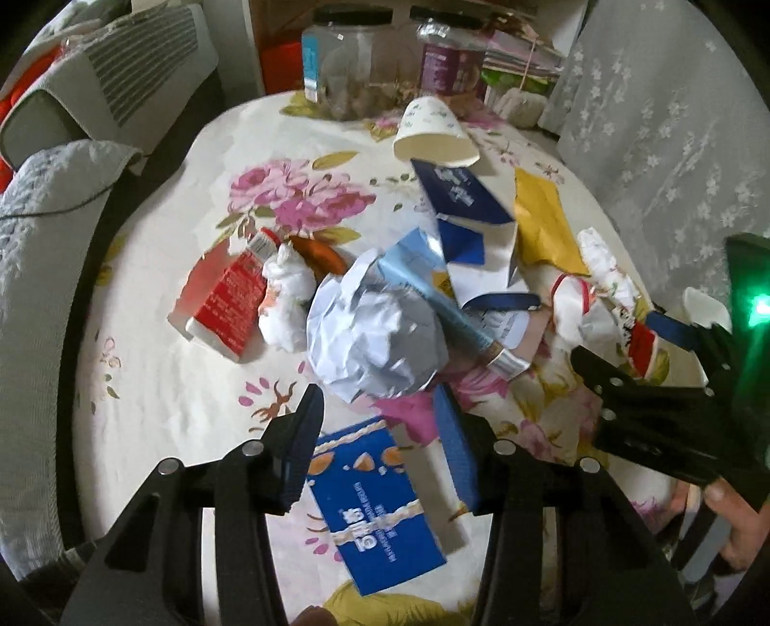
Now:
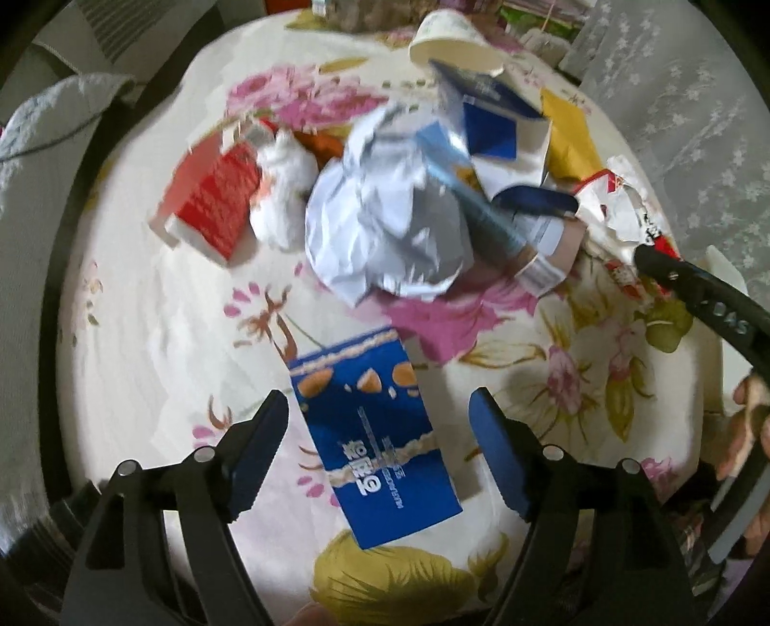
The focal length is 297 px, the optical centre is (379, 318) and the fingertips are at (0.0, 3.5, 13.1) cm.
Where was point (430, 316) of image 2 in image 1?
[414, 405]
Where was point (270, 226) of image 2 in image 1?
[277, 333]
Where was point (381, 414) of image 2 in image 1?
[374, 488]
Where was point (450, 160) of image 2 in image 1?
[427, 266]
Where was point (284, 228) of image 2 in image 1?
[289, 334]
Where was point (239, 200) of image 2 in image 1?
[248, 305]
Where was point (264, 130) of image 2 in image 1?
[267, 240]
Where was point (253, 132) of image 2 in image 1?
[258, 242]
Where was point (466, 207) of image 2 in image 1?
[440, 312]
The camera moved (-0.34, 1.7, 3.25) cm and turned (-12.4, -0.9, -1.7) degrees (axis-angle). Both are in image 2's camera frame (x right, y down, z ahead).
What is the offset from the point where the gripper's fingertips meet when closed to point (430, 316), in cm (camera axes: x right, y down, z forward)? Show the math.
Match in image 1: (414, 405)
Lens distortion: too large to triangulate
Depth by eye ≈ 15.9 cm
Right of the camera = (x − centre x) × depth / focal length = (430 − 379) × 15.9 / 297 = 2.7 cm
Down from the camera = (y − centre y) × depth / focal length = (316 − 318) × 15.9 / 297 = -0.1 cm
Offset = (right, down, depth) − fingertips = (2.7, -0.1, 15.9) − (0.0, 3.5, 13.1) = (2.7, -3.6, 2.8) cm
Would closing now pinch that exact spot? no
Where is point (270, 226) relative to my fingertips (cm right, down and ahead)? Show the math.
Match in image 1: (277, 333)
Lens distortion: too large to triangulate
Depth by eye ≈ 14.2 cm
Right of the camera ≈ -5.7 cm
Down from the camera ≈ -4.8 cm
Offset = (right, down, depth) − fingertips = (-5.7, -4.8, 14.2) − (0.0, 3.5, 13.1) = (-5.7, -8.3, 1.1) cm
Would closing now pinch that exact spot? no
